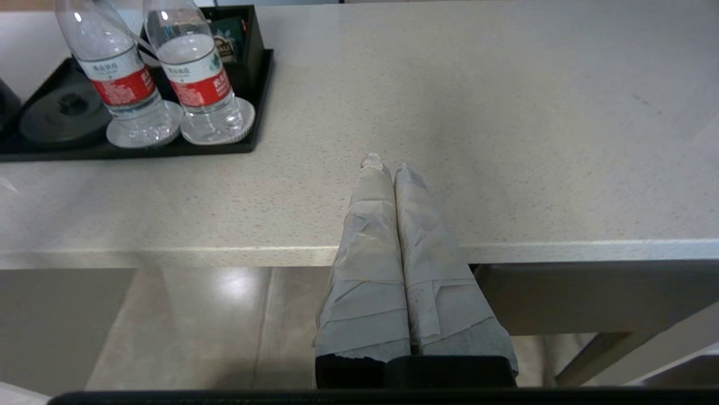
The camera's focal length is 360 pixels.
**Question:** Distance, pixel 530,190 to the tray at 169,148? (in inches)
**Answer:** 18.2

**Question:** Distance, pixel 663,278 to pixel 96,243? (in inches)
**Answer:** 25.7

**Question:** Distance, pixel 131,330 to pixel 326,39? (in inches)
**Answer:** 42.5

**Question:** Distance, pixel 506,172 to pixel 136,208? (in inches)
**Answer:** 17.9

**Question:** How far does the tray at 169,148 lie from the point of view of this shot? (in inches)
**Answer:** 18.9

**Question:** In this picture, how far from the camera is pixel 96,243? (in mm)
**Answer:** 403

